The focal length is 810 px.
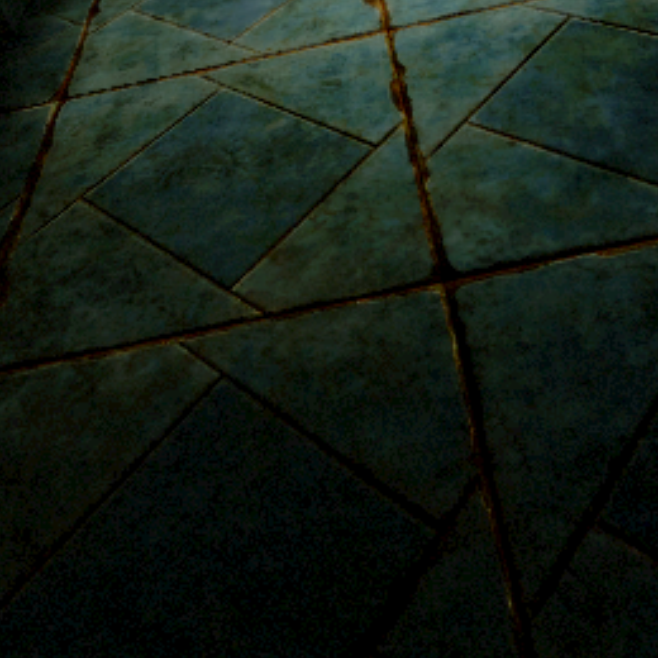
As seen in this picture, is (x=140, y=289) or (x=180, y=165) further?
(x=180, y=165)

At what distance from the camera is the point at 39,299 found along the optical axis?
1601 mm

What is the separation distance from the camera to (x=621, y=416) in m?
1.17

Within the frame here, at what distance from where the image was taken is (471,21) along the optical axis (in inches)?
74.5

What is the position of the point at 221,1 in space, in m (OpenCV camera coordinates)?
(-0.32, -0.95, 2.24)

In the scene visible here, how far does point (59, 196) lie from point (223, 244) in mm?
465

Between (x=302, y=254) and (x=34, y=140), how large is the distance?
2.85 ft

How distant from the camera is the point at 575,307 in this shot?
1304 mm

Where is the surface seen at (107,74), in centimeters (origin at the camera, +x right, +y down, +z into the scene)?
(-59, -67, 210)

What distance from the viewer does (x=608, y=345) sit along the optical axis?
4.09 feet

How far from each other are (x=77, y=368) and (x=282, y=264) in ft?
1.29

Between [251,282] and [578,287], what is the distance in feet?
1.90

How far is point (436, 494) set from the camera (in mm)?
1172

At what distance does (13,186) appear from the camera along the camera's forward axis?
6.11 ft

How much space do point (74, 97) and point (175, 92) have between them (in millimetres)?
288

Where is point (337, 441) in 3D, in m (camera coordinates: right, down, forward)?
(0.01, 0.16, 1.26)

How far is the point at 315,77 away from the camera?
6.18 ft

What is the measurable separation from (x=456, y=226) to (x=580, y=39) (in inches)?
25.5

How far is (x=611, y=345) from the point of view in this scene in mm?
1247
